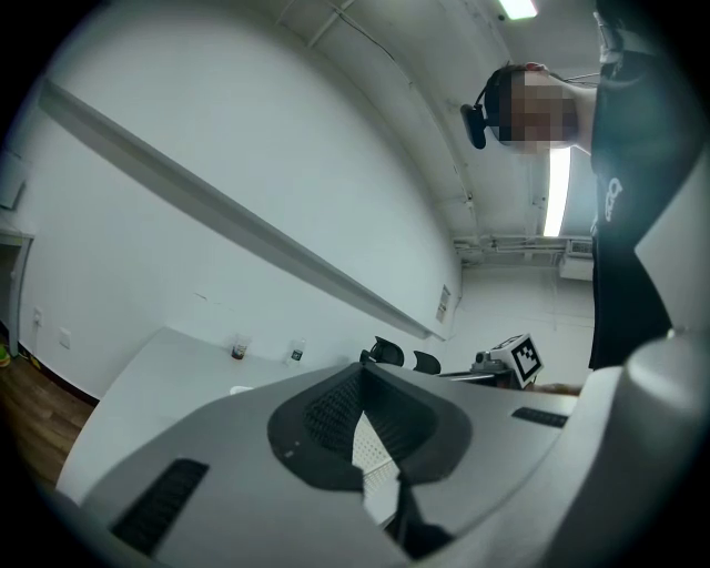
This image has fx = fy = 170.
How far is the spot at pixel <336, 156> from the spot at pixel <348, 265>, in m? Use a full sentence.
The Euclidean distance from the spot at pixel <336, 156> to the spot at pixel <348, 265> measures 0.78 m.
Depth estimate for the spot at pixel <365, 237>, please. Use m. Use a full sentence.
The spot at pixel <365, 237> has a depth from the camera of 1.24 m.
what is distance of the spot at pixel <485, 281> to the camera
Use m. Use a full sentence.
In this image, the depth of the spot at pixel <485, 281> is roughly 2.69 m.
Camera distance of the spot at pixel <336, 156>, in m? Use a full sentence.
The range from the camera to the spot at pixel <336, 156> is 1.00 m.
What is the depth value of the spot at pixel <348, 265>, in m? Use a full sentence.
The distance from the camera to the spot at pixel <348, 265> is 1.15 m.
